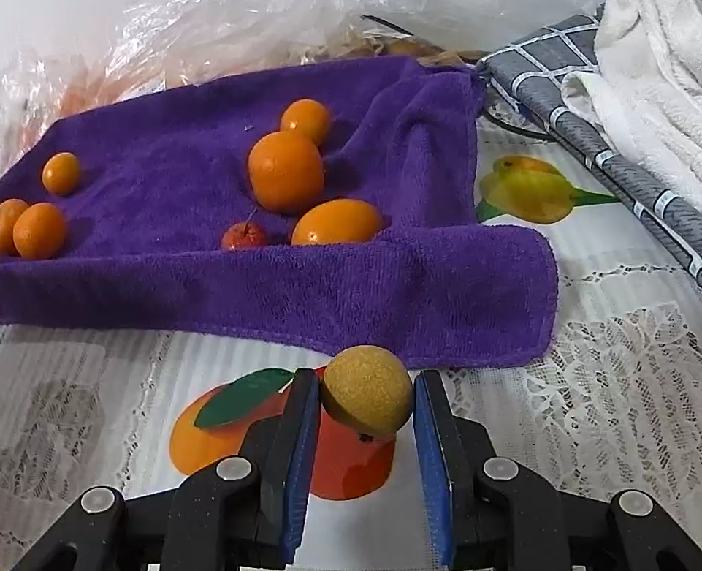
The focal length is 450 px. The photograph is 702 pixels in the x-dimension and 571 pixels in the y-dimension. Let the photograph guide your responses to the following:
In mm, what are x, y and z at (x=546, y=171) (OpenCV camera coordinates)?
(111, -64, 233)

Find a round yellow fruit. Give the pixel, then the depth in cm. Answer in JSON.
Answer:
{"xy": [367, 401], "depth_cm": 11.3}

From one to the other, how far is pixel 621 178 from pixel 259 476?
0.200 m

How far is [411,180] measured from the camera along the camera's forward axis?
0.184 m

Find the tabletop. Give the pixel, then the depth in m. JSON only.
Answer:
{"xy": [636, 357], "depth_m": 0.143}

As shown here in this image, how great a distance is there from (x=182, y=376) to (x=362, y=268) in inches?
3.42

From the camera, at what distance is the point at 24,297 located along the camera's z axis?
192 millimetres

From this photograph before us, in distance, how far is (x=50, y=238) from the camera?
9.21 inches

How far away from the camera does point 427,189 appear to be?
17.7cm

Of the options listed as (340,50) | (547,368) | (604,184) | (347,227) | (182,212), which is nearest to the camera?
(547,368)

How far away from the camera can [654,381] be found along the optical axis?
0.134 meters

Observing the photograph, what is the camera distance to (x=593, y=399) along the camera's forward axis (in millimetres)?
136

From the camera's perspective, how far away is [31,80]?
34.4 centimetres

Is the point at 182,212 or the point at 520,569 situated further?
the point at 182,212

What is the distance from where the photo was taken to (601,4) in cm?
26.3

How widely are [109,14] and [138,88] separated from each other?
141 millimetres

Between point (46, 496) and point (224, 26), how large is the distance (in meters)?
0.366

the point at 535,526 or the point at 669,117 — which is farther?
the point at 669,117

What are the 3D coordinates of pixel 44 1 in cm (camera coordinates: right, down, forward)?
(-35.8, -32.0, 34.9)
